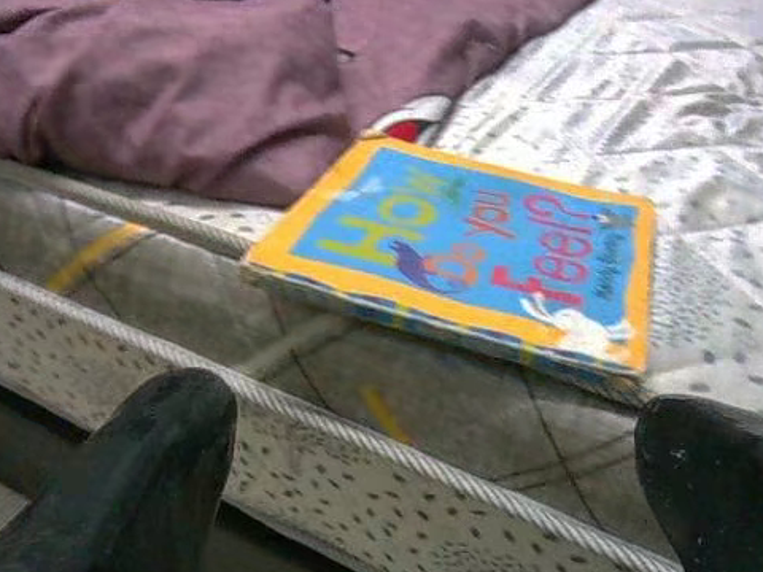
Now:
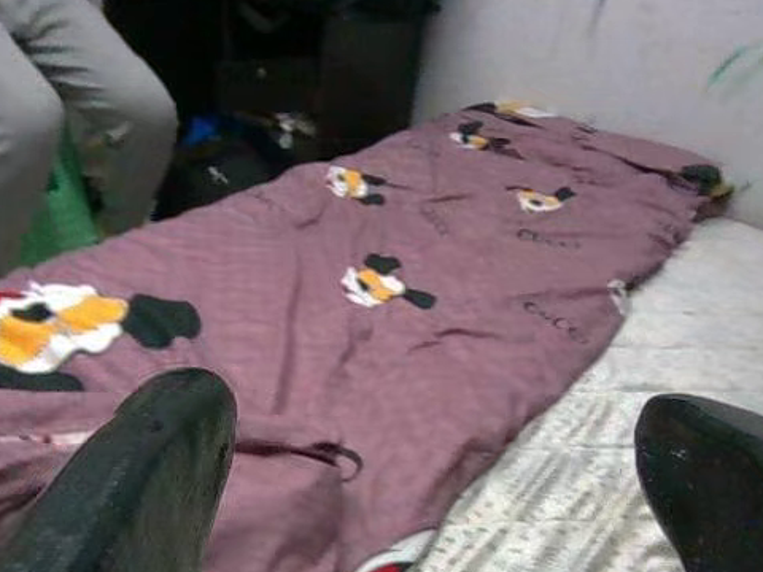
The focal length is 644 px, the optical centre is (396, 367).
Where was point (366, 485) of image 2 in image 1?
[363, 63]
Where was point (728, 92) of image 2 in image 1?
out of view
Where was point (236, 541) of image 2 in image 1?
[225, 63]
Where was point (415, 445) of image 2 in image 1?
[411, 36]
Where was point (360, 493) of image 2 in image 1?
[357, 68]
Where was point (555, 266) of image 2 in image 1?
out of view
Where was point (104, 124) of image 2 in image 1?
out of view
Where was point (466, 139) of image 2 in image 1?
out of view
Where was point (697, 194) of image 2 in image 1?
out of view
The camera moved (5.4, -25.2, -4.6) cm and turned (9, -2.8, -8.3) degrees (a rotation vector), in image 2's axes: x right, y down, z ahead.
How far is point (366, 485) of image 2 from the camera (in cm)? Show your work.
Match in image 1: (363, 63)
Lens distortion: small
Without the rotation = (363, 63) rotated by (-9, 2.8, 8.3) degrees = (430, 179)
Disparity in y = 179 - 485 = -306 px
Pixels from centre = 179 - 367 = -188 px
Depth = (focal length × move down - pixels from centre × move ahead) / disparity = (644 × (-25.2) - (-188) × (-4.6)) / (-306) = (-16228.8 - 864.8) / (-306) = -17093.6 / (-306) = 55.9 cm
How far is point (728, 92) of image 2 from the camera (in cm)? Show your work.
Match in image 1: out of view, so can't triangulate
Depth ≈ 127.1 cm
